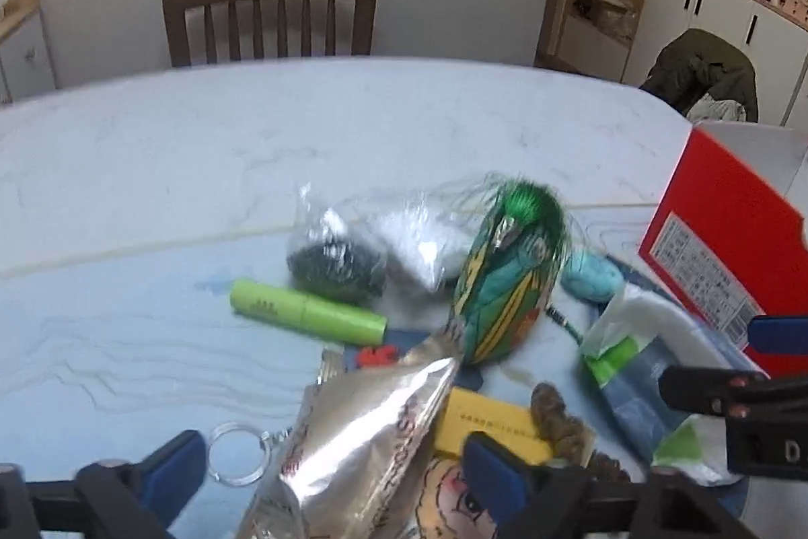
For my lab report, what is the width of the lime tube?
2.0 cm
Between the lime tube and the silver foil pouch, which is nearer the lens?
the silver foil pouch
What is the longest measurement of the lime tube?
8.2 cm
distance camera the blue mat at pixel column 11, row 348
23.9 cm
